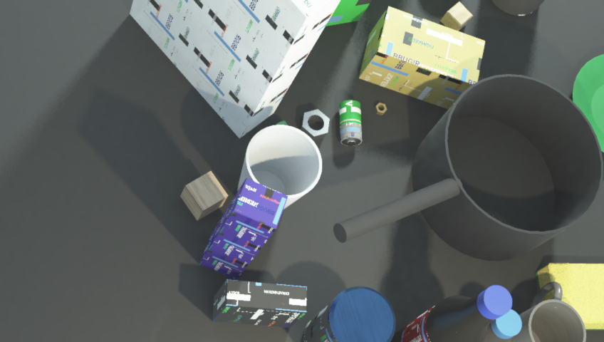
Prompt: Estimate the real-world distance between the cube at column 456, row 17 and the box at column 243, row 229. (Unit: metres) Leave out the unit.
Response: 0.49

Prompt: Estimate the real-world distance between the spot at column 107, row 97 and the bottle at column 458, row 318. (Unit: metres) Leave out the unit.
Response: 0.48

Prompt: Estimate the real-world distance between the spot at column 276, row 26 and the pot at column 501, row 169. (Unit: metres) Leave out the unit.
Response: 0.43

Prompt: Estimate the real-world distance between the spot at column 525, row 90 and the spot at column 13, row 246. (Unit: metres) Leave out the unit.
Response: 0.63

Prompt: Estimate the real-world distance between the spot at column 36, row 154 and the spot at column 82, row 204. (Unit: metres) Leave out the unit.
Response: 0.08

Prompt: depth from camera for the bottle at column 458, row 318
(Unit: metres) Leave out the unit.
Response: 1.14

